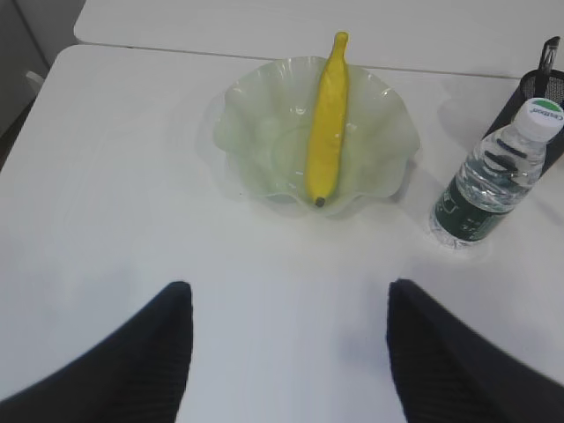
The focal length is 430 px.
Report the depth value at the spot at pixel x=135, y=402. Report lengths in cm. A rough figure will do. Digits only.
8
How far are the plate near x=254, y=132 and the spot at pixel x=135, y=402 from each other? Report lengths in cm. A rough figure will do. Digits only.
44
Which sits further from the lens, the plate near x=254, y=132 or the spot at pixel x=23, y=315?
plate near x=254, y=132
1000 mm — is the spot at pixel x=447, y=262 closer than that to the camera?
Yep
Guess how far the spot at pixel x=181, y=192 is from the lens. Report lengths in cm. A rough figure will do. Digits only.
47
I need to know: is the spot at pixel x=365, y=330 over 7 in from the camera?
Yep
